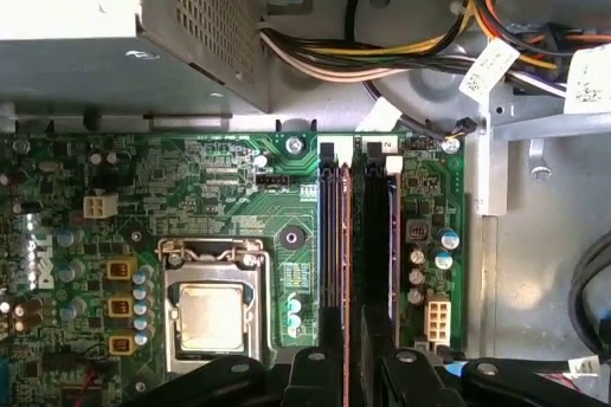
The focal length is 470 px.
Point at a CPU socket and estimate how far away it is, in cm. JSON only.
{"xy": [213, 276], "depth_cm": 21.9}
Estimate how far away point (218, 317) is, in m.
0.22
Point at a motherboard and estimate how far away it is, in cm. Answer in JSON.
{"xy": [134, 258], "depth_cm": 22.3}
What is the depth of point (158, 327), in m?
0.22
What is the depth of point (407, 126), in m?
0.21
